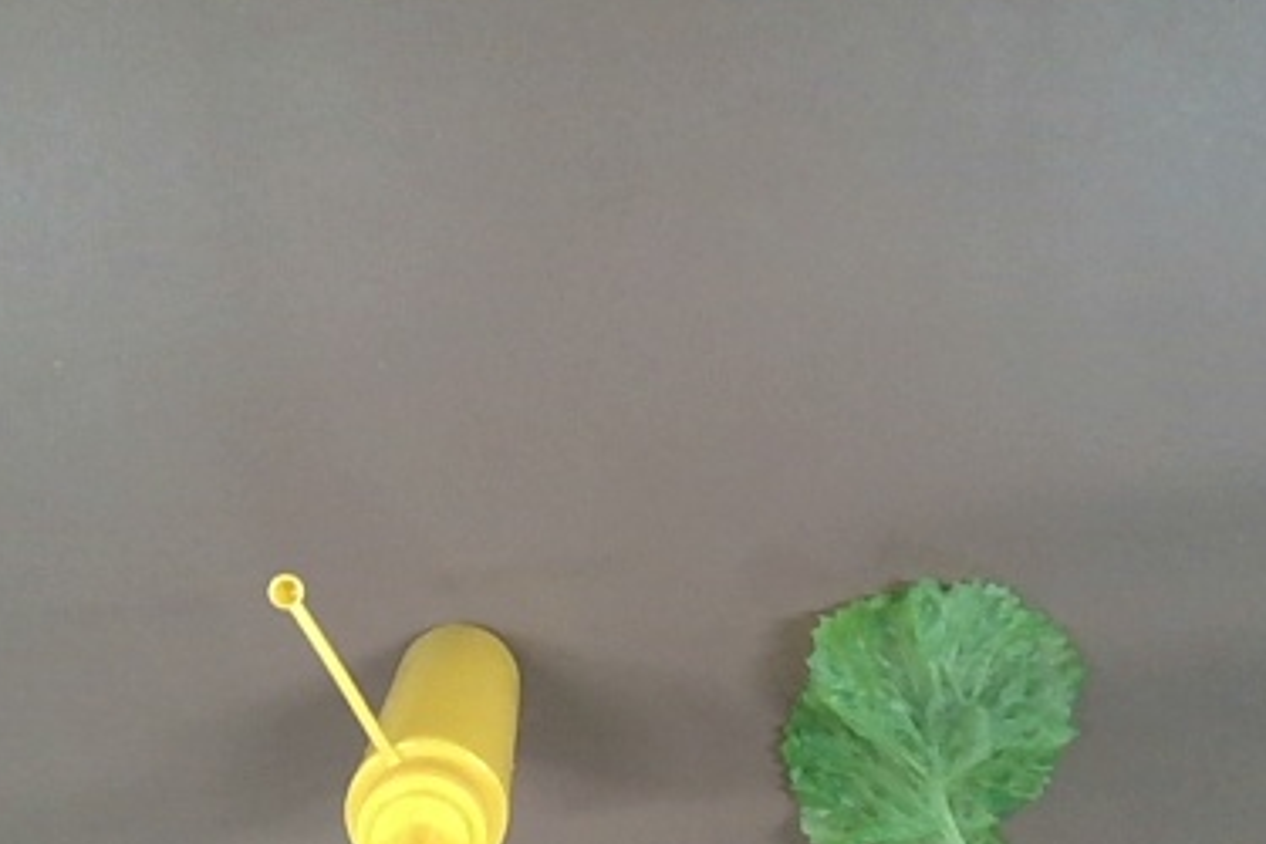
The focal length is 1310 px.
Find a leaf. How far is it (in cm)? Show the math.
Pixel: (933, 714)
Edges: (790, 775), (1036, 798)
Size in pixels = √((1036 − 790)² + (798 − 775)²) = 247 px
Physical size ≈ 9.7 cm
Depth = focal length × physical size / size in pixels = 1310 × 9.7 / 247 = 51.4 cm
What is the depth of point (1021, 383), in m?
0.493
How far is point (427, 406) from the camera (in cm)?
49.6
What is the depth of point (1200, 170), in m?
0.478
